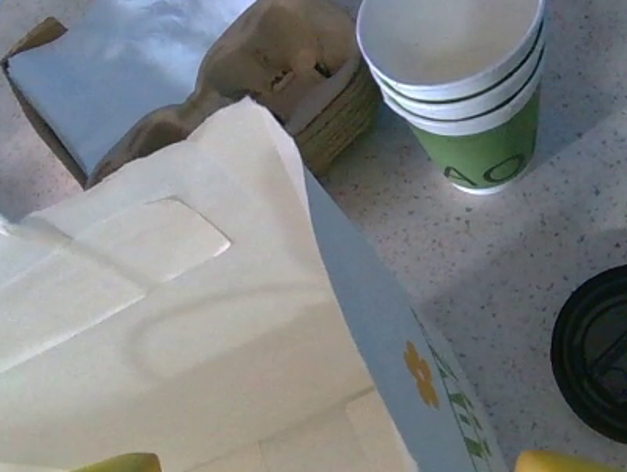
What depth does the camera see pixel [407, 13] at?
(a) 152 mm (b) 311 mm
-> (b) 311 mm
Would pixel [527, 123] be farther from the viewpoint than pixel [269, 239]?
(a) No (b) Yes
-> (b) Yes
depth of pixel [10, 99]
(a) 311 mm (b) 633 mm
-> (b) 633 mm
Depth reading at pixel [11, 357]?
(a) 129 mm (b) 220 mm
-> (b) 220 mm
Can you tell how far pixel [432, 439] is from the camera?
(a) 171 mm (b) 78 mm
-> (a) 171 mm
